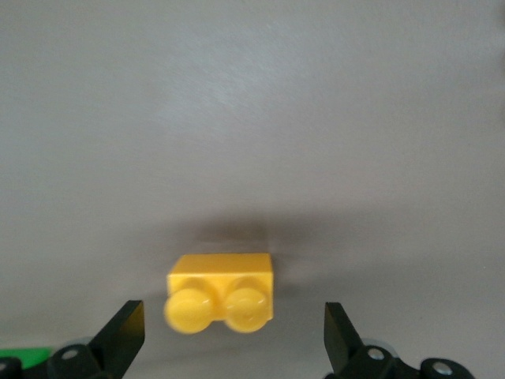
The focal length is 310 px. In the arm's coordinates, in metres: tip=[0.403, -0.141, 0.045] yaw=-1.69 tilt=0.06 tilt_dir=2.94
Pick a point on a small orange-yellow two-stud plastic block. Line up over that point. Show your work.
Small orange-yellow two-stud plastic block: at (213, 287)
Going straight down, the gripper lands at: (236, 301)
Gap right in the image: about -0.015 m
Gap up in the image: about 0.003 m
Image right, in the arm's axes = (cos(yaw), sin(yaw)) = (cos(-1.69), sin(-1.69)) = (-0.119, -0.993)
Image up, in the arm's axes = (-sin(yaw), cos(yaw)) = (0.993, -0.119)
Move = gap right * image right + gap up * image up = -0.015 * (-0.119, -0.993) + 0.003 * (0.993, -0.119) = (0.005, 0.015) m
New position = tip + move = (0.403, -0.141) + (0.005, 0.015) = (0.408, -0.126) m
Length of the move = sqrt(0.005^2 + 0.015^2) = 0.016 m
Lined up already (within 0.02 m)? 0.016 < 0.02, so yes
